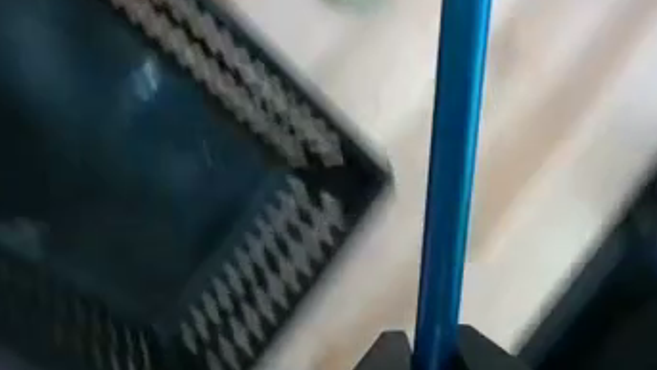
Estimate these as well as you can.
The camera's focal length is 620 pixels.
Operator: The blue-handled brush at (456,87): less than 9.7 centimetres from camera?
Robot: Yes.
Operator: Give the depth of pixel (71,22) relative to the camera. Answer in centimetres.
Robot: 21.4 centimetres from the camera.
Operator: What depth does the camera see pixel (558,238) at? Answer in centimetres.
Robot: Pixel (558,238) sits about 33.0 centimetres away.
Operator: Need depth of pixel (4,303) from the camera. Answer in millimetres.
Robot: It's roughly 182 millimetres from the lens.
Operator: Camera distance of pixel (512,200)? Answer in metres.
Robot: It's 0.312 metres away.
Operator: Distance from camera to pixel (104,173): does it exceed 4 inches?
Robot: Yes.
